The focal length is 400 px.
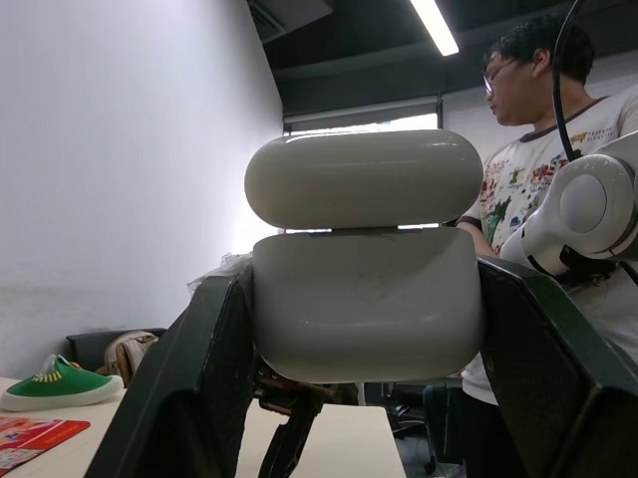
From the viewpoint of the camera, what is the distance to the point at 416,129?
0.084 m

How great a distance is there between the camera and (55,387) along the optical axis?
26.37 inches

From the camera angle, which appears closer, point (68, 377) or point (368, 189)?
point (368, 189)

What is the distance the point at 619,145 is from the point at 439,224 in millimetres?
243

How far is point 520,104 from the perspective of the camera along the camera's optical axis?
3.005 ft

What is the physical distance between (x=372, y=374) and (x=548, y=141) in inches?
38.54

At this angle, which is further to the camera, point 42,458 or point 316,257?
point 42,458

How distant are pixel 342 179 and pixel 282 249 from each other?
2.1 centimetres

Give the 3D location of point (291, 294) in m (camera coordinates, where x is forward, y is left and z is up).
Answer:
(0.087, 0.005, -0.011)

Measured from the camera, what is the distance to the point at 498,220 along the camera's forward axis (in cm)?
91.2

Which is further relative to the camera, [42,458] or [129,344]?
[129,344]

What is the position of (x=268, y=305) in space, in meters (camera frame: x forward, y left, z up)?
(0.088, 0.010, -0.014)

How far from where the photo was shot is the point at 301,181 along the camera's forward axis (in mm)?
83

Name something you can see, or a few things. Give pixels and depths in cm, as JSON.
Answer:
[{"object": "white printed shirt", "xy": [519, 180], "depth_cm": 89.3}]

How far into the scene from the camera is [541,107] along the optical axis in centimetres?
90.3

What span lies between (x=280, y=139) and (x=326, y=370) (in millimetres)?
51

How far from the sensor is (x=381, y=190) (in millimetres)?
83

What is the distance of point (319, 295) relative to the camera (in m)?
0.086
